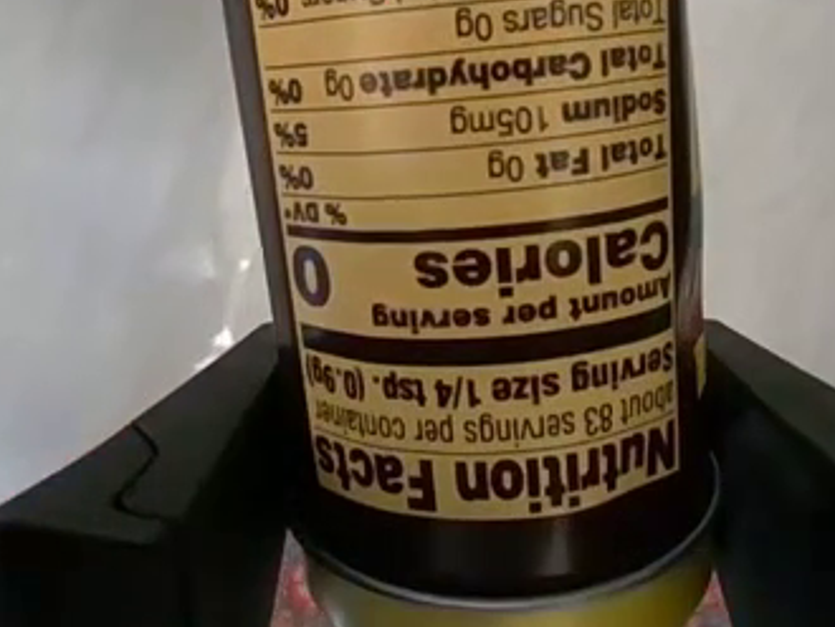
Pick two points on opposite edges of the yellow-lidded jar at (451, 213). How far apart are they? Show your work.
Actual size ≈ 4.1 cm
Opposite edges: (261, 225), (695, 199)
Apparent size = √((695 − 261)² + (225 − 199)²) = 435 px
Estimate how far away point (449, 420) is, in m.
0.072
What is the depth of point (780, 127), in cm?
29.8
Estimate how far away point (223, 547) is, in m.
0.071
